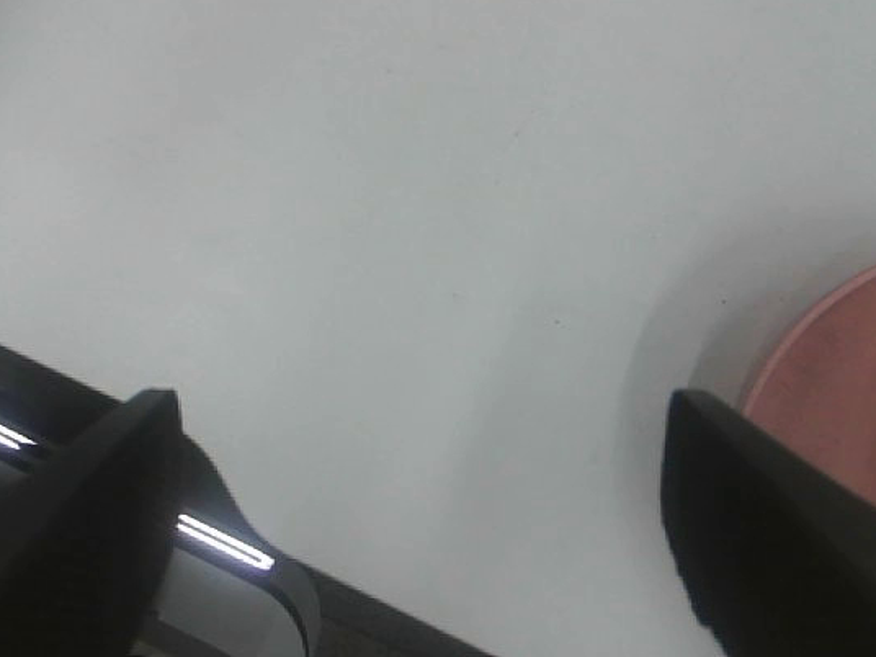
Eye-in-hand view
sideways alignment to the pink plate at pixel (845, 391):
16.2cm right
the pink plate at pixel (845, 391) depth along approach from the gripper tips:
16.6cm
